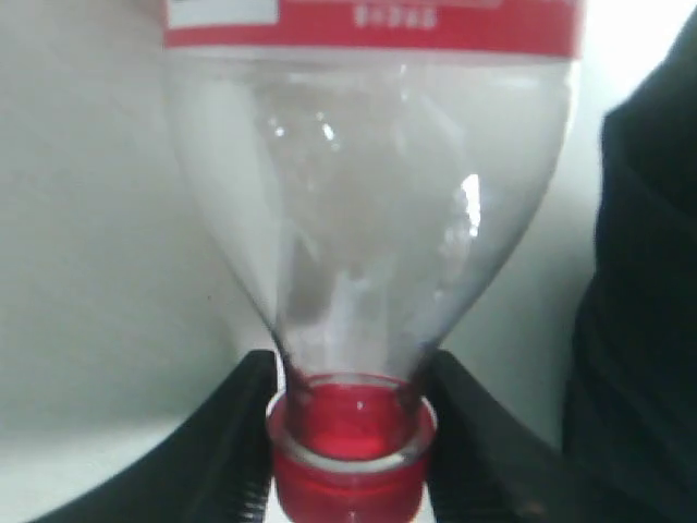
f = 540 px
Q1. When you look at this photo, can you tell me which of the two, the spot at pixel [171, 409] or the spot at pixel [289, 321], is positioned farther away from the camera that took it?
A1. spot at pixel [171, 409]

Q2. When you look at this photo, can you tell me which of the two, the spot at pixel [571, 149] or the spot at pixel [518, 429], is positioned farther away from the camera that took it?
A2. spot at pixel [571, 149]

Q3. Depth reading at the spot at pixel [147, 49], in millimeters? A rough figure will do.
A3. 96

Q4. how far is it the spot at pixel [289, 321] to the spot at pixel [171, 409]
I need it in millimeters. A rough figure will do.
A4. 50

Q5. Length of the straight line joining the spot at pixel [105, 51] and the spot at pixel [571, 149], in millimeters? A rough figure will do.
A5. 139

Q6. depth from camera for the spot at pixel [86, 408]
I need it in millimeters. A rough figure will do.
A6. 104

Q7. Is the spot at pixel [105, 51] less than 50mm out from the lens? Write 1 for yes and 0 for no.
A7. 0

